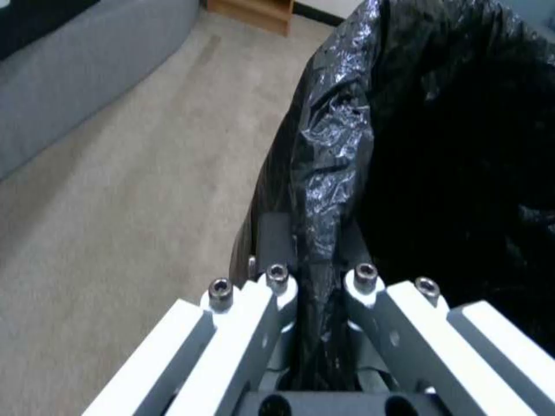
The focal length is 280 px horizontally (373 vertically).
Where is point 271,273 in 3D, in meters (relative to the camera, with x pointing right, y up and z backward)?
(-0.002, -0.015, -0.088)

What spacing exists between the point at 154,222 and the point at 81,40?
36.4cm

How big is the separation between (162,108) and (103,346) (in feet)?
1.777

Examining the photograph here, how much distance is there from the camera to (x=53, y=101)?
0.609m

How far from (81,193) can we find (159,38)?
504 millimetres

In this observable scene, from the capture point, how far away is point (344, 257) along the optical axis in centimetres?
9.3

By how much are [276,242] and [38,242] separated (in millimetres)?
594

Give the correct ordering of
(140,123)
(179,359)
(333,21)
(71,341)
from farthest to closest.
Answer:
1. (333,21)
2. (140,123)
3. (71,341)
4. (179,359)

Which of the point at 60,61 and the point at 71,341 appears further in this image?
the point at 60,61

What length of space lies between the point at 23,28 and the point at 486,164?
0.708m

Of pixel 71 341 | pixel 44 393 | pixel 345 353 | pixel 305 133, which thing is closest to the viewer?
pixel 345 353

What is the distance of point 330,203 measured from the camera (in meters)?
0.098

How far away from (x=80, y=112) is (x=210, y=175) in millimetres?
337

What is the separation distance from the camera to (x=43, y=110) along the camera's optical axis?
0.592 meters

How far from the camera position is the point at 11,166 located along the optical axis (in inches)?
22.14

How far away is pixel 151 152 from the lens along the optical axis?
70.6cm

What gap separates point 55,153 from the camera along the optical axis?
62.9 cm

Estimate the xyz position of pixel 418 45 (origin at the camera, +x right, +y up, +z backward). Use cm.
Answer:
(7.4, 6.4, -14.9)

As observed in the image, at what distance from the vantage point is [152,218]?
1.949 feet

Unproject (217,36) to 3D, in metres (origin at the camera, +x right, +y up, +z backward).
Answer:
(-0.258, 0.536, -1.181)

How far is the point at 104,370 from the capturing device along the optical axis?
419 millimetres

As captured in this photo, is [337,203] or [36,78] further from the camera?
[36,78]

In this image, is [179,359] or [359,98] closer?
[179,359]
